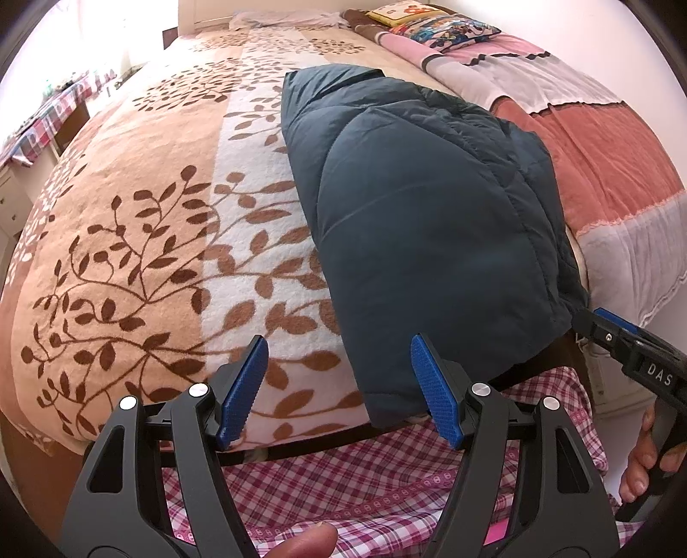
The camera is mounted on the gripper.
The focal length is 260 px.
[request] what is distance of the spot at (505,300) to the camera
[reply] I'd say 0.126 m.
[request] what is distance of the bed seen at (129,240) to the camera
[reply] I'd say 0.212 m.
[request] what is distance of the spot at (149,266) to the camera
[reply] I'd say 0.201 m.
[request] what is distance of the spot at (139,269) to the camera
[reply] I'd say 0.198 m.
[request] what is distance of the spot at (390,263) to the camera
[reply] I'd say 0.143 m.
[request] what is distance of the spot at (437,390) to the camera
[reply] I'd say 0.076 m.
